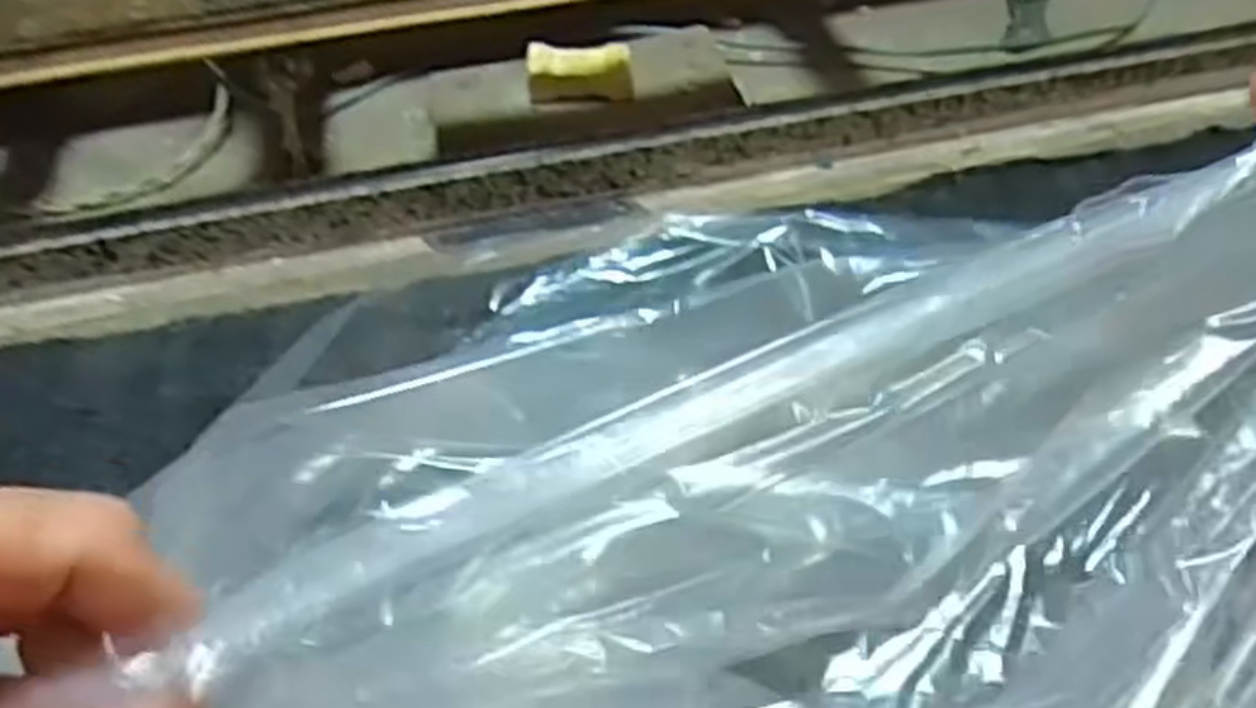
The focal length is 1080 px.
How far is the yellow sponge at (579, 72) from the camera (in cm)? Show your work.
Edge pixels: (526, 72), (630, 68)
Physical size ≈ 5.0 cm
Size in the image = sqrt((630 - 526)^2 + (72 - 68)^2) = 104 px
Depth = focal length * physical size / size in the image = 1080 * 5.0 / 104 = 51.9 cm
